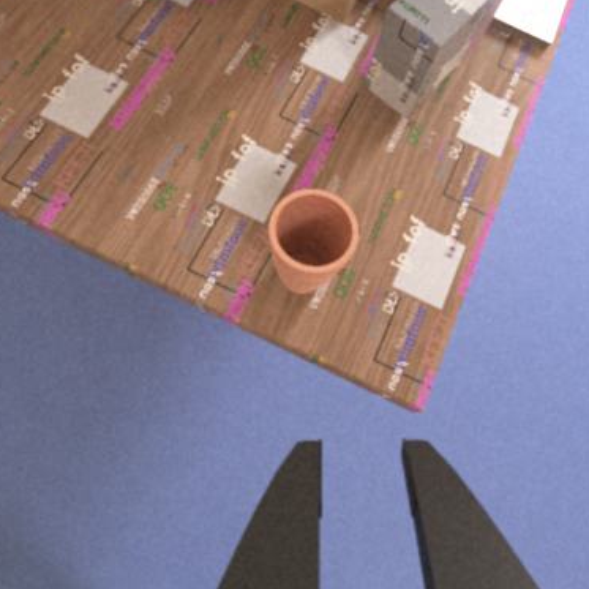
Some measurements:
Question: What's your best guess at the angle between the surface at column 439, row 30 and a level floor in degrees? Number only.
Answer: 1

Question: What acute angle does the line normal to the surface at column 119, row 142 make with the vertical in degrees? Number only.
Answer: 0

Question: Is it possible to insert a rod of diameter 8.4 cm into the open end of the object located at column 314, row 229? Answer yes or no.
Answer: No.

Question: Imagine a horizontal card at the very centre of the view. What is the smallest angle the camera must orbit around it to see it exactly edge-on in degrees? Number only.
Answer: 74

